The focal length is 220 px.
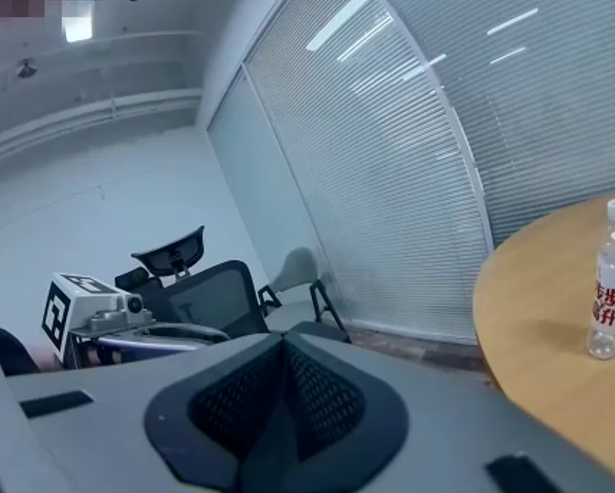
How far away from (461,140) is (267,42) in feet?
4.766

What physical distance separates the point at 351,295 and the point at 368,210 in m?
0.709

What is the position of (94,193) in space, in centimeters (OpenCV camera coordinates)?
(-225.1, -52.9, 165.4)

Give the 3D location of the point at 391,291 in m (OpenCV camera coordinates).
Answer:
(0.544, 0.291, 1.369)

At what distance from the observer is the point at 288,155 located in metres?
1.536

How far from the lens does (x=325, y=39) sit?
93.1 cm

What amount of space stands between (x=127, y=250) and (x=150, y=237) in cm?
27.8

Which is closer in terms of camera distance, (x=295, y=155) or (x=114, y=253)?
(x=295, y=155)

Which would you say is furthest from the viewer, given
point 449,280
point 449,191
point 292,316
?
point 292,316

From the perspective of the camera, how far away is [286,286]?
5.320ft

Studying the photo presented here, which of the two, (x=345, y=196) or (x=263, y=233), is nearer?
(x=345, y=196)

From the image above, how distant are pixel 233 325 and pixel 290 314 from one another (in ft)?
2.242

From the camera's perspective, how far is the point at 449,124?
0.776m

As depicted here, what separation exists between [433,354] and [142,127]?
11.389ft

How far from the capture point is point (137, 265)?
1.861m

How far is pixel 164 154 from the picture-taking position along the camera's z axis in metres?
2.068

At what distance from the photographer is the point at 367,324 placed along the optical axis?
164.0 cm

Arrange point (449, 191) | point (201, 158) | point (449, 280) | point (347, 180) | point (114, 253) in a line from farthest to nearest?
point (201, 158)
point (114, 253)
point (347, 180)
point (449, 280)
point (449, 191)

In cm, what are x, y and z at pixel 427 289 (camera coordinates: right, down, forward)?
(69.2, 25.4, 118.1)

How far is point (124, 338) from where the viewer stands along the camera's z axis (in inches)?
5.23

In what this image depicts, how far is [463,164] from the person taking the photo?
0.809m

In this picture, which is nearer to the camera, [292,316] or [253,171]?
[292,316]

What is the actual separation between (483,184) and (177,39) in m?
3.199
